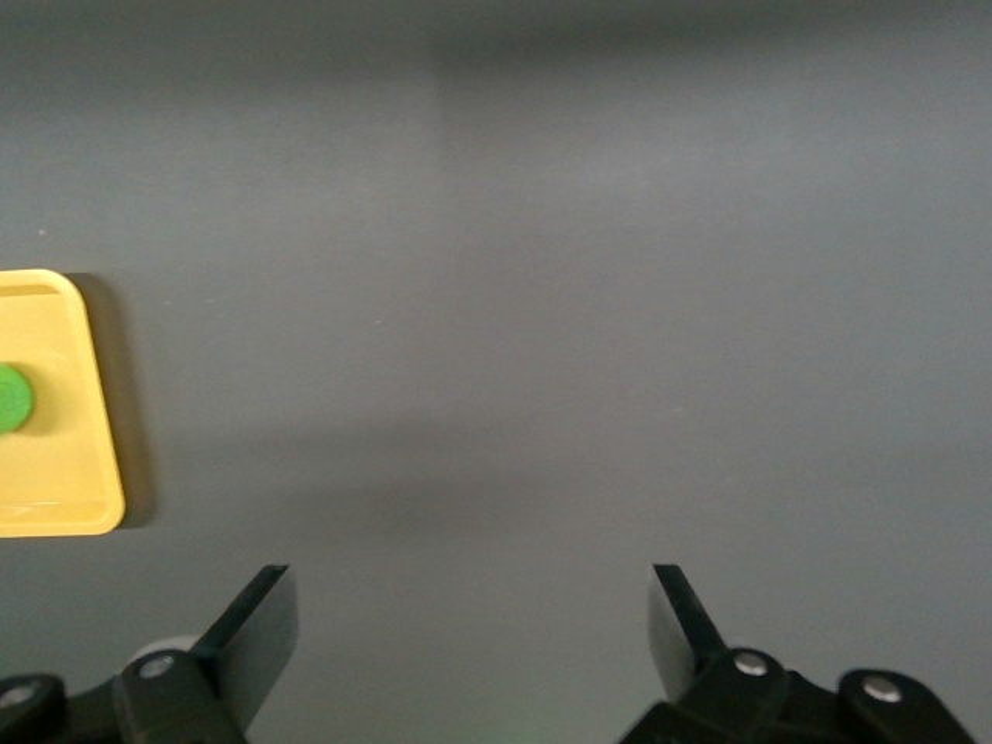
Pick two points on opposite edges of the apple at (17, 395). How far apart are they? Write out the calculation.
Physical span ≈ 5.8 cm
Edges: (17, 369), (17, 428)
Span in pixels = 428 - 369 = 59 px
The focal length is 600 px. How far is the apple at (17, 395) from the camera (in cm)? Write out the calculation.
Depth = focal length · physical span / span in pixels = 600 · 5.8 / 59 = 59.0 cm
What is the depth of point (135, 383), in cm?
58.8
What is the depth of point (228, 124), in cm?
53.3
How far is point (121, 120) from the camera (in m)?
0.538
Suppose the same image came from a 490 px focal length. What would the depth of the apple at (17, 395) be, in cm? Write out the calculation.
Depth = focal length · physical span / span in pixels = 490 · 5.8 / 59 = 48.2 cm
